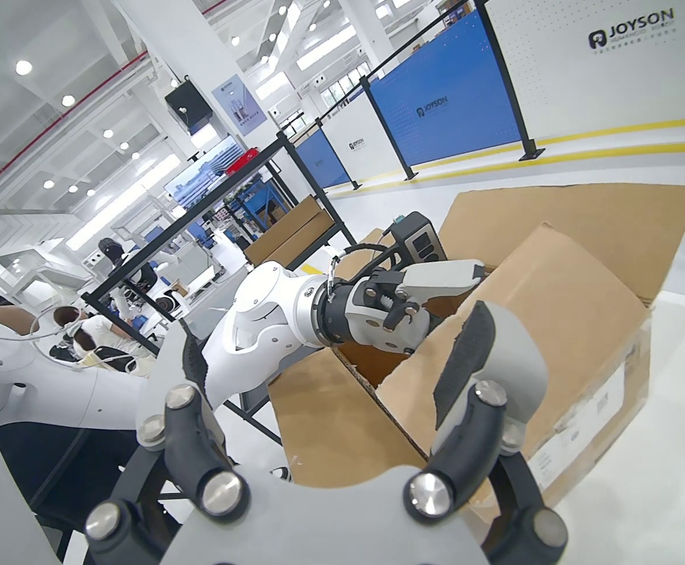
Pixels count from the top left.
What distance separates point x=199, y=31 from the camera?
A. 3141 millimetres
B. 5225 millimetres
A.
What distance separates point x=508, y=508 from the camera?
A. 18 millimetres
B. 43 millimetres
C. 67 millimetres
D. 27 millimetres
C.
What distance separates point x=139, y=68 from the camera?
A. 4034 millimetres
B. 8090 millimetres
A.
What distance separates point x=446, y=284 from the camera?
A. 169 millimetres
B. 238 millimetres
A.
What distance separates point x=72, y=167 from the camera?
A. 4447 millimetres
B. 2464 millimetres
A.
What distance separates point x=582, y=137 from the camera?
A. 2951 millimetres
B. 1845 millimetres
B.
